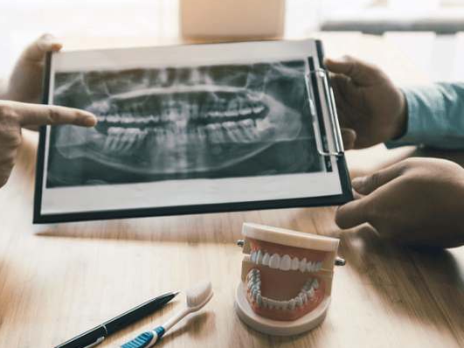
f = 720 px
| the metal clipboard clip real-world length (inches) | 3.7 |
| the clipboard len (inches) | 12.5 |
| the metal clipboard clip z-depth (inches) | 30.4 |
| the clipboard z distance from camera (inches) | 30.5 |
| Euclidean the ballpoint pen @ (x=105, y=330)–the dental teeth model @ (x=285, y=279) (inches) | 6.0 |
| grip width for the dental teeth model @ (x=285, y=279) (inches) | 2.9 |
